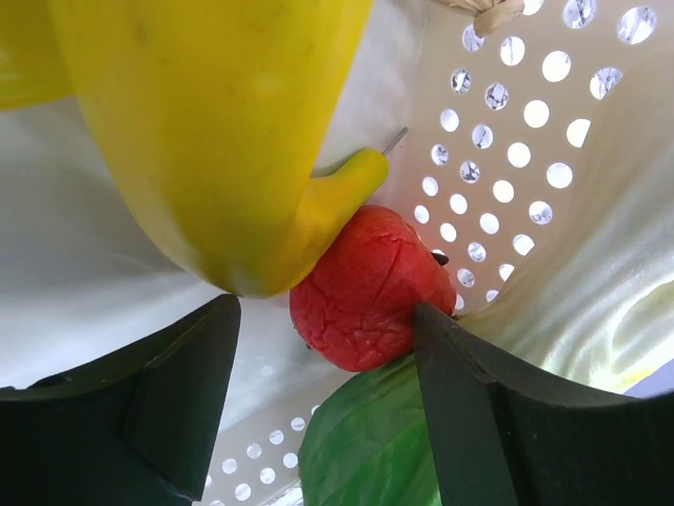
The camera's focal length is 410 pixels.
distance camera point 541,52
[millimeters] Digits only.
113

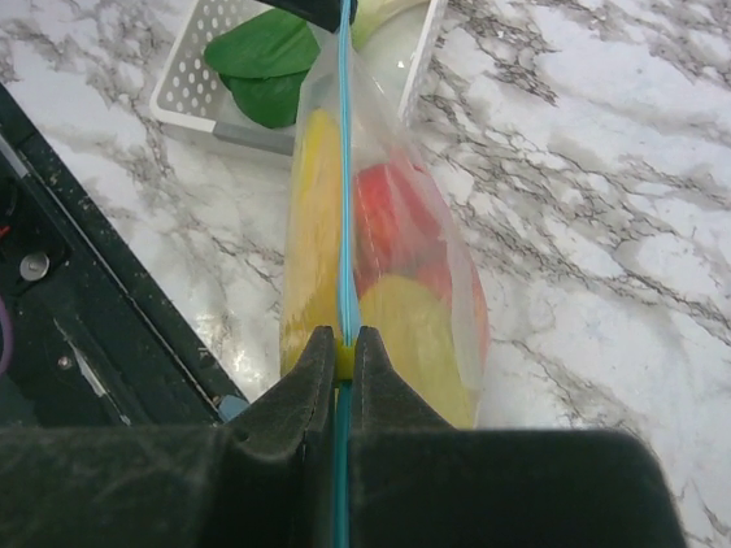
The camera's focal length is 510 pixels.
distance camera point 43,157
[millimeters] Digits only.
525

